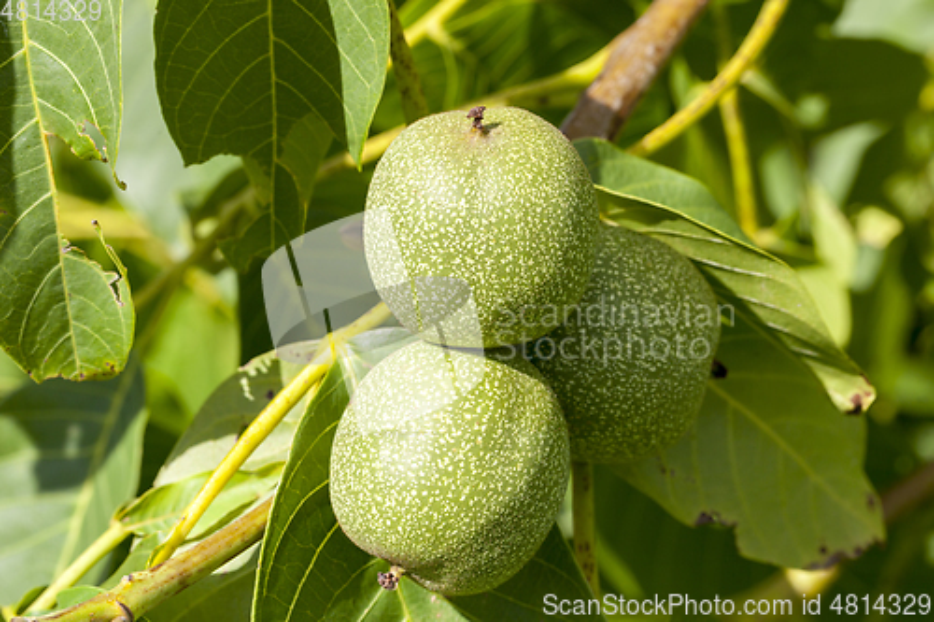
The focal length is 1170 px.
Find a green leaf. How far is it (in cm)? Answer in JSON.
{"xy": [725, 264], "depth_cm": 24.6}
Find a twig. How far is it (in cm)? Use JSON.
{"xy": [264, 428], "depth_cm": 21.9}
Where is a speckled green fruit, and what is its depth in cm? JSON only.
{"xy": [451, 466], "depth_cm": 20.2}
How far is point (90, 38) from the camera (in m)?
0.218
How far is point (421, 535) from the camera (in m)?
0.203
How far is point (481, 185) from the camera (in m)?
0.202
